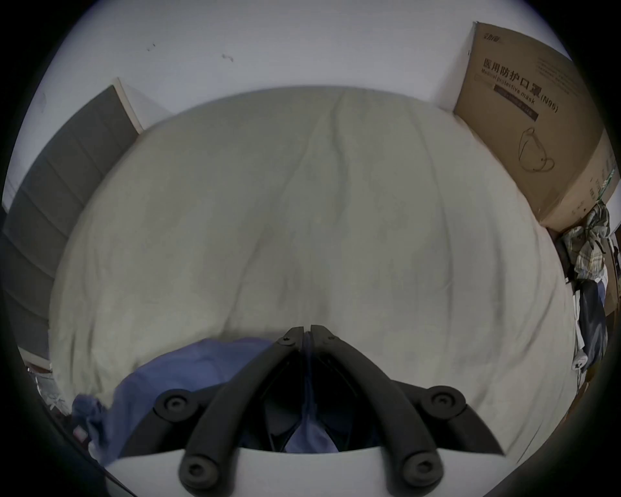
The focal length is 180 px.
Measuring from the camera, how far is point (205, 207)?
21.7 cm

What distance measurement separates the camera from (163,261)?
7.19 inches

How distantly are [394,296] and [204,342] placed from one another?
0.613ft

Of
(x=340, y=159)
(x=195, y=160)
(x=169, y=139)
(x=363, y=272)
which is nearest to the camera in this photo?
(x=363, y=272)

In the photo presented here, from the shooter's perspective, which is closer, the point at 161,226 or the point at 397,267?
the point at 397,267

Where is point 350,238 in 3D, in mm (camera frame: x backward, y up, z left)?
(-189, 11, -42)

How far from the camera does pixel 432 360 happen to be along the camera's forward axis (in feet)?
0.422

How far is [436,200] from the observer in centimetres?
21.6

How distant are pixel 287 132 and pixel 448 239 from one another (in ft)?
1.034

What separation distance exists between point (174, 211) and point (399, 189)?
1.056 ft

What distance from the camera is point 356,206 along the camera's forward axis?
0.209 metres

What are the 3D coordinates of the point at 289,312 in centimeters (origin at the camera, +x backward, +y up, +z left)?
(-15.7, -5.6, 1.8)

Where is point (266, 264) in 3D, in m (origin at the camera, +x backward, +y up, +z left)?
(-0.178, -0.015, 0.044)

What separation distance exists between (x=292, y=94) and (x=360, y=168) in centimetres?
41.7

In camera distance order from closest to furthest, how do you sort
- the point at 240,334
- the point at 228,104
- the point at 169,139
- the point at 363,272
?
the point at 240,334
the point at 363,272
the point at 169,139
the point at 228,104

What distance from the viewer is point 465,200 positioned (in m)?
0.219

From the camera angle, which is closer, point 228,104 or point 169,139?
point 169,139

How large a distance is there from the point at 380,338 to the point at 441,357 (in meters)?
0.071

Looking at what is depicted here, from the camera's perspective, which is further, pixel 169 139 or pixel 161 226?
pixel 169 139

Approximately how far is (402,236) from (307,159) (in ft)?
0.568

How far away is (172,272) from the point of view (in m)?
0.176

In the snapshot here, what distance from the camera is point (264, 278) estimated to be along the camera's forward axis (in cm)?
17.2

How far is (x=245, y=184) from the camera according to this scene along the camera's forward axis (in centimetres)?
23.3
